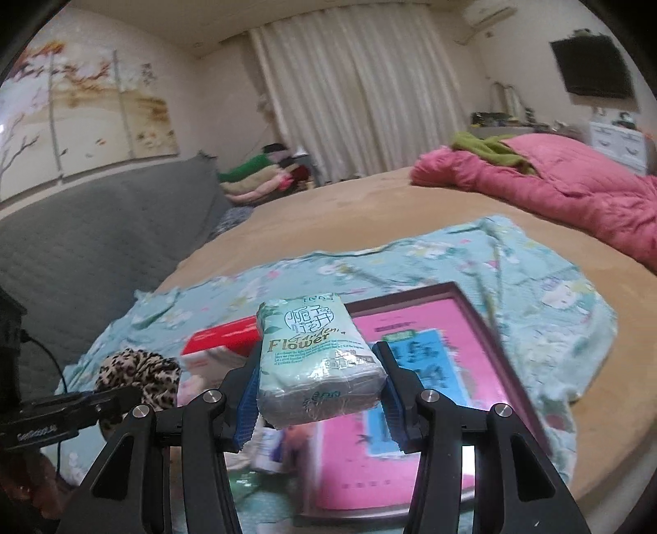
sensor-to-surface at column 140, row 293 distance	77.1 cm
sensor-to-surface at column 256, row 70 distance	211.0 cm
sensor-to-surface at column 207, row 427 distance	6.1 cm
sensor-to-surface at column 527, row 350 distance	22.5 cm
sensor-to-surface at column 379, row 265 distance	54.6 cm
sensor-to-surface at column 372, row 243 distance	65.6 cm
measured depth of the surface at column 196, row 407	6.9 cm
